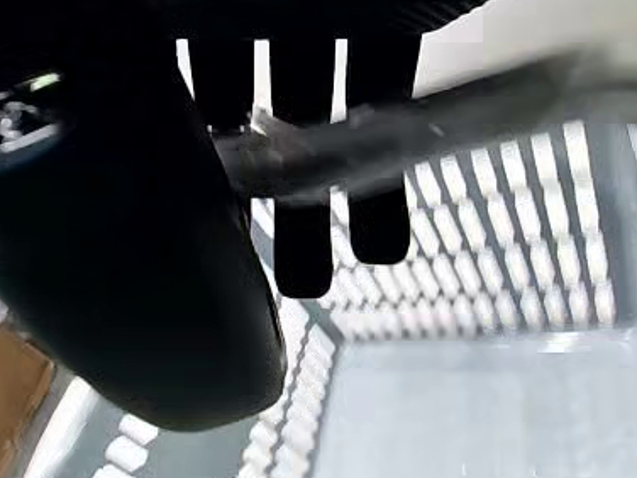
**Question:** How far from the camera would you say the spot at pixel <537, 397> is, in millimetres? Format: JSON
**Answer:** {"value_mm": 347}

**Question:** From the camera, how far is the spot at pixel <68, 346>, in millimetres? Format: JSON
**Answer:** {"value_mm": 59}

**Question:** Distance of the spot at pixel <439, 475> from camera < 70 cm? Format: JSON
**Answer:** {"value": true}

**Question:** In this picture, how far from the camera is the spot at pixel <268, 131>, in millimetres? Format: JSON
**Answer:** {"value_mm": 89}

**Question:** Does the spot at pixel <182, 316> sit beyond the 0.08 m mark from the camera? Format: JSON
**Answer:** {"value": false}

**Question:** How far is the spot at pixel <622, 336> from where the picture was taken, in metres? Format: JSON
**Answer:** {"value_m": 0.343}

